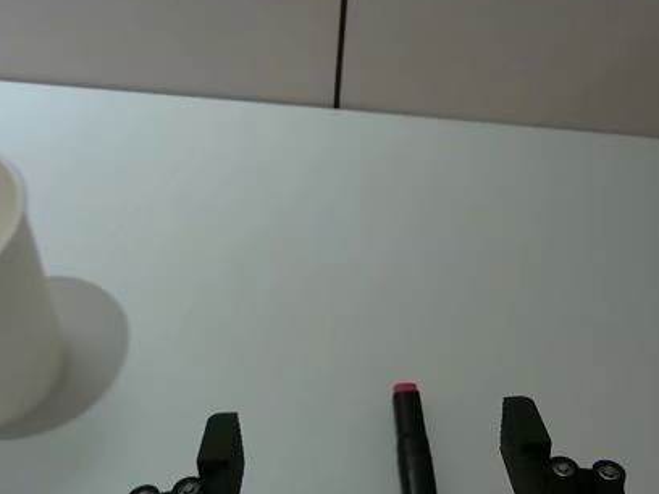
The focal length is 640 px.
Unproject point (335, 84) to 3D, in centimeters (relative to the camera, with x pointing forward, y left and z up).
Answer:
(45.5, -0.4, 11.7)

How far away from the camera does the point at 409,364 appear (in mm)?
341

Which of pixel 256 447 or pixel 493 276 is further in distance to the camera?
pixel 493 276

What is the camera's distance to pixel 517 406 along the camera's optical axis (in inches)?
6.50

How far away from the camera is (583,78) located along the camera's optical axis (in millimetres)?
436

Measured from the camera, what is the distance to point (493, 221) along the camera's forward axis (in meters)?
0.410

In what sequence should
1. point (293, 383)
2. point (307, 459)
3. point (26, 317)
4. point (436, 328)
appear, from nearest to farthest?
1. point (26, 317)
2. point (307, 459)
3. point (293, 383)
4. point (436, 328)

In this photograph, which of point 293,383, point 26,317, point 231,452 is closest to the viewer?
point 231,452

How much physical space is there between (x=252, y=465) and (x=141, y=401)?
6.5cm

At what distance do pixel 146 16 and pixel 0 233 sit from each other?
20.1 centimetres

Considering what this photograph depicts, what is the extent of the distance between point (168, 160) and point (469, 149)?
20.9cm

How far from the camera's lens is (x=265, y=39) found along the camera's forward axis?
1.407 ft

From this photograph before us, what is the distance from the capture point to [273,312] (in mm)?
357

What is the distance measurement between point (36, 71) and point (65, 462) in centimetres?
29.0

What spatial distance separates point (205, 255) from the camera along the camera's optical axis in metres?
0.379

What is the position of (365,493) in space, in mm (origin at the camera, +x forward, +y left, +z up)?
(298, -17, -115)

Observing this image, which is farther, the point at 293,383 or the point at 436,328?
the point at 436,328

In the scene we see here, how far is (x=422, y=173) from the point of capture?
434mm

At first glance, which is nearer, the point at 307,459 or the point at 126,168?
the point at 307,459

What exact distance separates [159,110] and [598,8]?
305 mm

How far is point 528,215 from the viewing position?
416mm

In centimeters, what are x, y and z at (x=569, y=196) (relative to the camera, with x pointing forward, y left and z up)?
(42.9, -16.5, 3.5)

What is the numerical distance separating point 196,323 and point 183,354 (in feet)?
0.064
